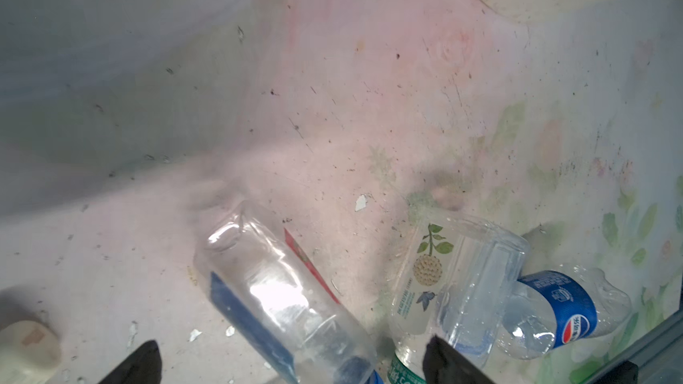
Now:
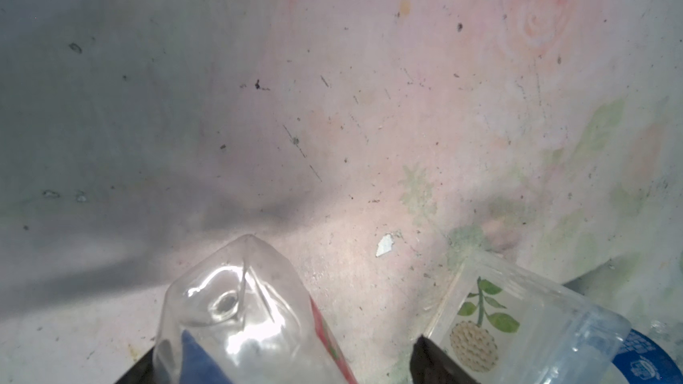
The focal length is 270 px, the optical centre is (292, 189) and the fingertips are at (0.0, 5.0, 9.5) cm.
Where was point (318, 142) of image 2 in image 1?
[310, 129]
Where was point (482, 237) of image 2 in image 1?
[432, 201]
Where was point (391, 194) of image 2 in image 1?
[362, 165]
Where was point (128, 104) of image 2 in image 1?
[196, 103]
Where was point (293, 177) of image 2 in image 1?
[295, 151]
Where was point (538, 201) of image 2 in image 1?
[472, 174]
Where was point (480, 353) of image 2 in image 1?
[431, 273]
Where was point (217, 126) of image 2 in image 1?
[248, 117]
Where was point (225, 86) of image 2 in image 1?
[253, 93]
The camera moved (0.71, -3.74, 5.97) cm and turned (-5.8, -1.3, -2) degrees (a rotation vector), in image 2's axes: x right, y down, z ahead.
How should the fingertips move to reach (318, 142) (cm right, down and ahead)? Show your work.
In image 1: (310, 129)
Lens distortion: small
Without the rotation = (310, 129) rotated by (5.8, 1.3, 2) degrees = (319, 100)
Parallax in y = 100 − 142 = -42 px
Pixels from centre = 100 − 189 = -89 px
Depth = (focal length × move down − pixels from centre × move ahead) ÷ parallax = (270 × (-3.74) − (-89) × 5.97) ÷ (-42) = (-1009.8 − (-531.33)) ÷ (-42) = -478.47 ÷ (-42) = 11.4 cm
Right of the camera ≈ 1.1 cm
Down from the camera ≈ -1.8 cm
From the fingertips = (right, down, depth) − fingertips = (1.1, -1.8, 11.4) − (0.0, 5.0, 9.5) = (1.1, -6.8, 1.9) cm
If I closed now, would that point be between the fingertips? no
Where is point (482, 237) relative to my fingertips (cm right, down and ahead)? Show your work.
In image 1: (432, 201)
Lens distortion: small
Without the rotation = (432, 201) rotated by (5.8, 1.3, 2) degrees = (440, 179)
Parallax in y = 179 − 237 = -58 px
Pixels from centre = 179 − 189 = -10 px
Depth = (focal length × move down − pixels from centre × move ahead) ÷ parallax = (270 × (-3.74) − (-10) × 5.97) ÷ (-58) = (-1009.8 − (-59.7)) ÷ (-58) = -950.1 ÷ (-58) = 16.4 cm
Right of the camera ≈ 11.6 cm
Down from the camera ≈ 2.7 cm
From the fingertips = (right, down, depth) − fingertips = (11.6, 2.7, 16.4) − (0.0, 5.0, 9.5) = (11.6, -2.3, 6.9) cm
If I closed now, would that point be between the fingertips? no
